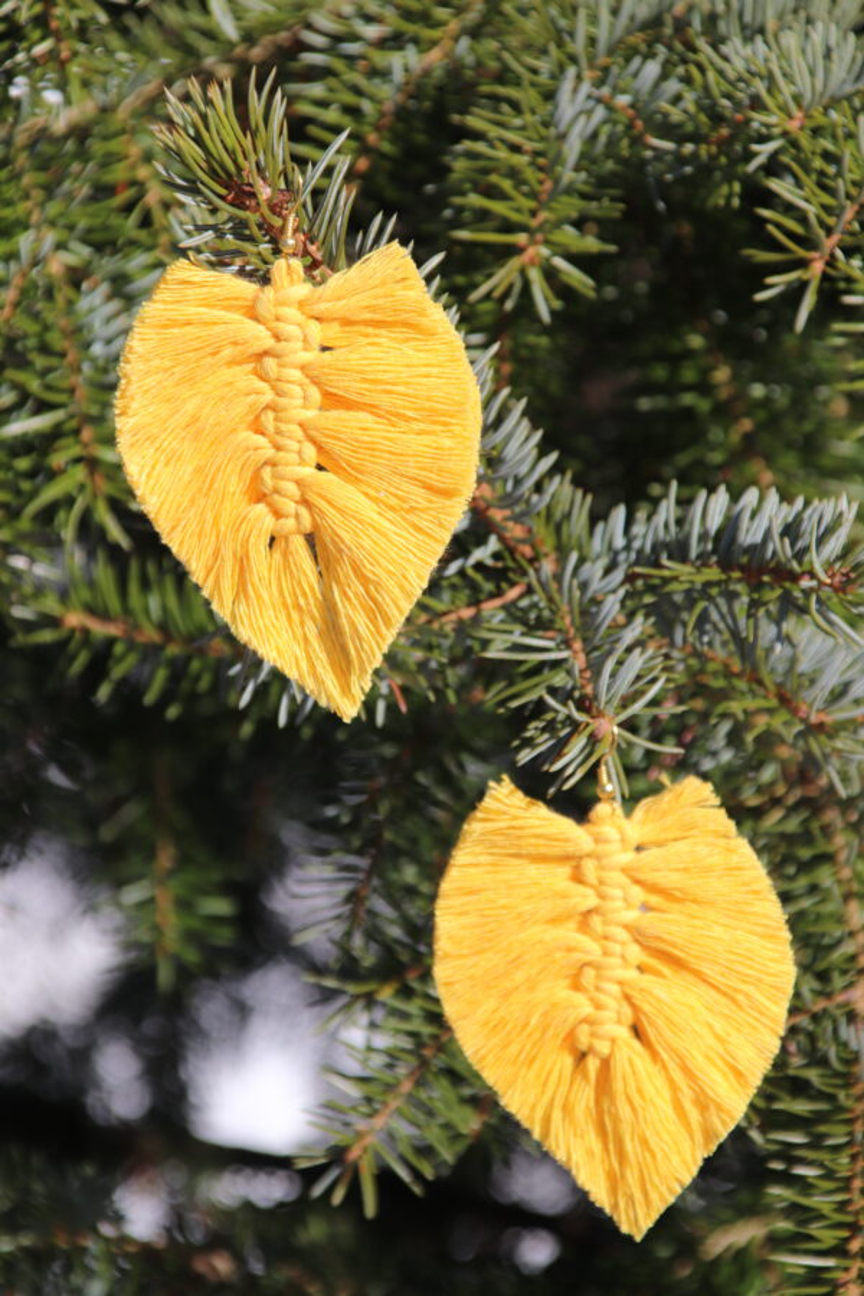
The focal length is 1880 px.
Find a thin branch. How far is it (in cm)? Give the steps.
Position in the image: (140, 634)
Edges: (58, 618), (234, 653)
Size in the image = √((234 − 58)² + (653 − 618)²) = 179 px
Actual size ≈ 3.4 cm
Distance = focal length × actual size / size in the image = 1880 × 3.4 / 179 = 35.7 cm
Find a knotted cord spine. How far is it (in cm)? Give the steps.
Position in the image: (287, 398)
Edges: (287, 262), (290, 533)
Size in the image = √((290 − 287)² + (533 − 262)²) = 271 px
Actual size ≈ 4.0 cm
Distance = focal length × actual size / size in the image = 1880 × 4.0 / 271 = 27.7 cm
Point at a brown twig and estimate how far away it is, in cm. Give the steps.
Position in the image: (77, 373)
Edges: (54, 252), (97, 494)
Size in the image = √((97 − 54)² + (494 − 252)²) = 246 px
Actual size ≈ 4.4 cm
Distance = focal length × actual size / size in the image = 1880 × 4.4 / 246 = 33.6 cm
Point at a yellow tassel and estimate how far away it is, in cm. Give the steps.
Position in the image: (303, 451)
Edges: (277, 265), (350, 714)
Size in the image = √((350 − 277)² + (714 − 265)²) = 455 px
Actual size ≈ 6.8 cm
Distance = focal length × actual size / size in the image = 1880 × 6.8 / 455 = 28.1 cm
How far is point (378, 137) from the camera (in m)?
0.344
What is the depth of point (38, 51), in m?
0.334
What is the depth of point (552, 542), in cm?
32.8
